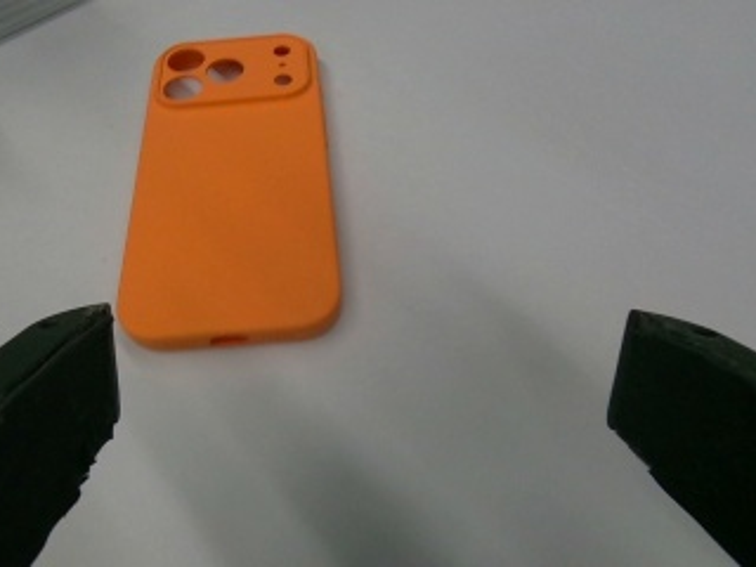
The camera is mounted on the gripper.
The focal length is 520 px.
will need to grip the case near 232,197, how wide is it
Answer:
Best guess: 0.075 meters.
